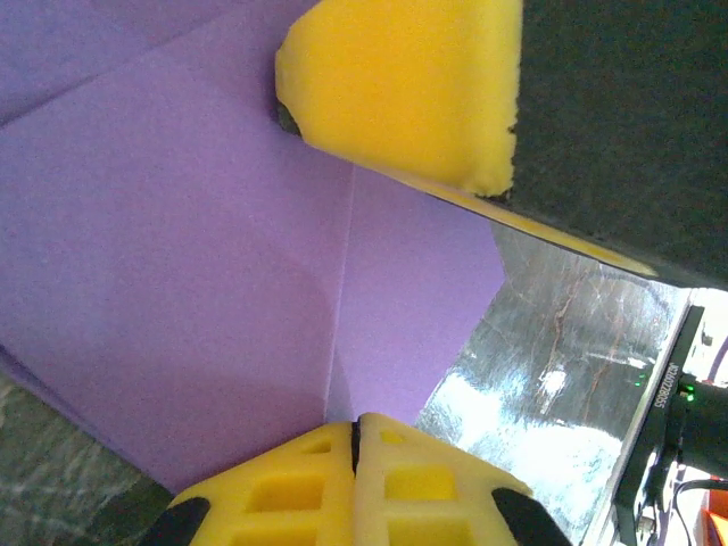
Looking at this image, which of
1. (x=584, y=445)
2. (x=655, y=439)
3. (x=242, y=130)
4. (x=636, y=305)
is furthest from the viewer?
(x=655, y=439)

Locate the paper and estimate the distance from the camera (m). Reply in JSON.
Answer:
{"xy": [172, 286], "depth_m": 0.066}

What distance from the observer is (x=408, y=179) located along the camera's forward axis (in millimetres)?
61

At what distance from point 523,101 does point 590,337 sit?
0.595 feet

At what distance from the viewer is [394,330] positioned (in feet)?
0.336

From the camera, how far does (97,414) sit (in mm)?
60

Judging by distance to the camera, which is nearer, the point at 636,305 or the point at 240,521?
the point at 240,521

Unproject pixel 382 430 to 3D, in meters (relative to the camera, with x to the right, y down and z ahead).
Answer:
(0.004, 0.029, 0.083)

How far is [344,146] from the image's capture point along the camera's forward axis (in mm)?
63

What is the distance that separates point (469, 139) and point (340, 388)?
59 millimetres

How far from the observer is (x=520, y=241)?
0.140 metres

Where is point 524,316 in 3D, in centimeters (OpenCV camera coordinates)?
(5.6, 1.4, 15.0)

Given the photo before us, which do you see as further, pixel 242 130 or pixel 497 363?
pixel 497 363

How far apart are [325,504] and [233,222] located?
4.4 centimetres

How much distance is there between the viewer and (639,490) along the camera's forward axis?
0.279 m

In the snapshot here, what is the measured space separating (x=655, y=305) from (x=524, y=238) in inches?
7.82

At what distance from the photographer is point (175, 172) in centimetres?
6.4

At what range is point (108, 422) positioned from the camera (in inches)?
2.42
